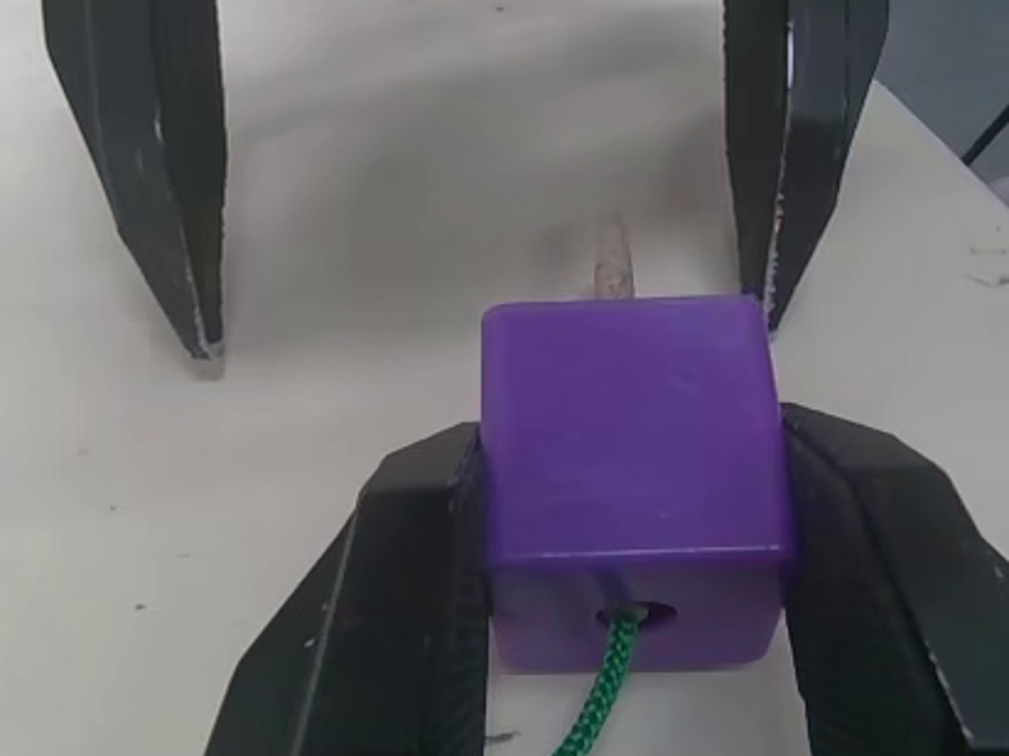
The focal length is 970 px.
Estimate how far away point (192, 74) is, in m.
0.12
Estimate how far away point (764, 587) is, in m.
0.09
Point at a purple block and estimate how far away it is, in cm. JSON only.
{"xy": [632, 420], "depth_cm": 9.0}
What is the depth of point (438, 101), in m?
0.16
